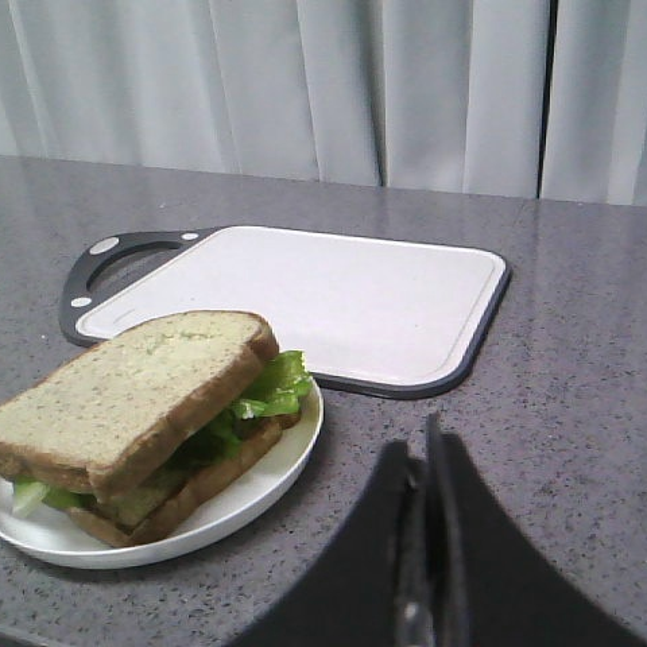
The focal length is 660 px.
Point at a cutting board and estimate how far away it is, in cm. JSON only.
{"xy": [386, 317], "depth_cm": 51.4}
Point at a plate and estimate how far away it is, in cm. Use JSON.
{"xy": [45, 535], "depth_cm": 32.6}
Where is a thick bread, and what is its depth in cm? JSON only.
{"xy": [99, 425], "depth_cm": 30.6}
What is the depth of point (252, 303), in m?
0.54
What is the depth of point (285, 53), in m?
0.79
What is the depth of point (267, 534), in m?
0.33
